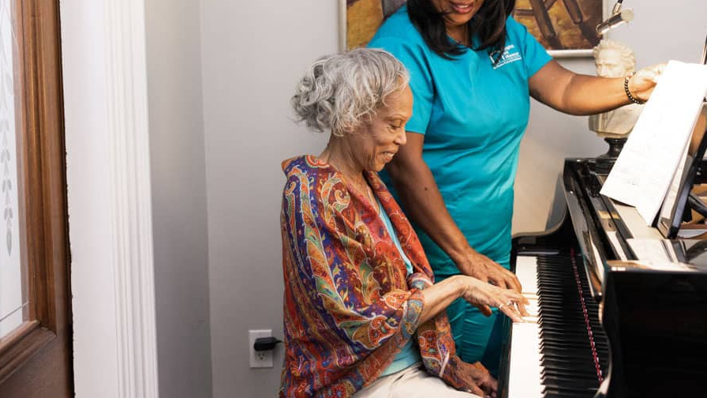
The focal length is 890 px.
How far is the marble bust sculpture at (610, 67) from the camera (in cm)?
254.7
